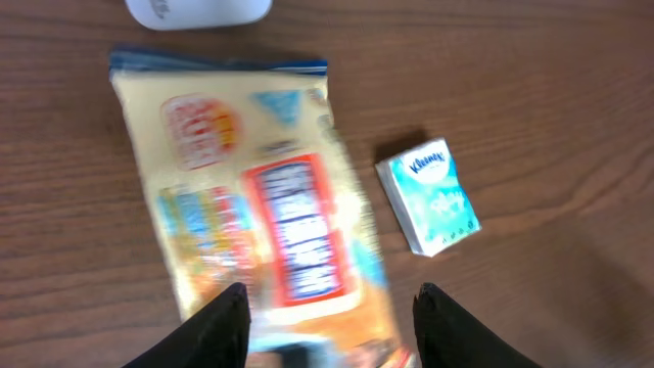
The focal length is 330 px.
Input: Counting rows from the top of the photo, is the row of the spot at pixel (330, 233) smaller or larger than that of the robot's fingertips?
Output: Smaller.
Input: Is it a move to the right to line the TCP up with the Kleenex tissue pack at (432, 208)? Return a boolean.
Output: True
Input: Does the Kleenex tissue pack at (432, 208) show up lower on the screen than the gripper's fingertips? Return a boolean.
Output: False.
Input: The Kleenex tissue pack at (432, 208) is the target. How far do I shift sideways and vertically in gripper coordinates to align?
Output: 7.2 cm right, then 4.3 cm down.
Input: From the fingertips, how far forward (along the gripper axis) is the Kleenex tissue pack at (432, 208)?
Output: 12.8 cm.
